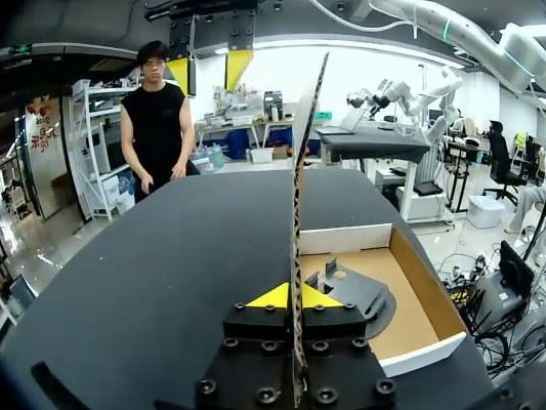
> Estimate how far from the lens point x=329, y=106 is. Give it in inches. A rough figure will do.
168 inches
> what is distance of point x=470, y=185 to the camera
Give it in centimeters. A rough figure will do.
240 centimeters
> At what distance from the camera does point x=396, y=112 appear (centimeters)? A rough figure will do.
337 centimeters
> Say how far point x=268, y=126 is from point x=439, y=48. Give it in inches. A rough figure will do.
183 inches
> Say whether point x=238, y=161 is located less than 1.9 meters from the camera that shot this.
no
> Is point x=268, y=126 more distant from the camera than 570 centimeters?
no
